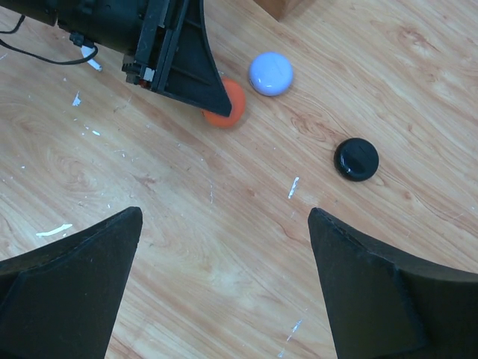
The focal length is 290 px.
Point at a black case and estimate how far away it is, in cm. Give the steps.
Pixel: (356, 158)
Endpoints: (340, 143), (372, 175)
Apparent span = sqrt((372 - 340)^2 + (175 - 143)^2) = 45 px
True span: about 4.8 cm
Distance = focal length * true span / apparent span = 290 * 4.8 / 45 = 30.9 cm
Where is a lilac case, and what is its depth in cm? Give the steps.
Pixel: (270, 73)
Endpoints: (271, 51), (271, 96)
Apparent span = 96 - 51 = 45 px
True span: about 5.0 cm
Distance = focal length * true span / apparent span = 290 * 5.0 / 45 = 32.2 cm
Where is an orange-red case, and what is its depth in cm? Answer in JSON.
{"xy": [237, 102], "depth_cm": 30.1}
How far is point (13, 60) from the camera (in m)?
0.311
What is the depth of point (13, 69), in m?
0.309
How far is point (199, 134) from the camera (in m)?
0.319
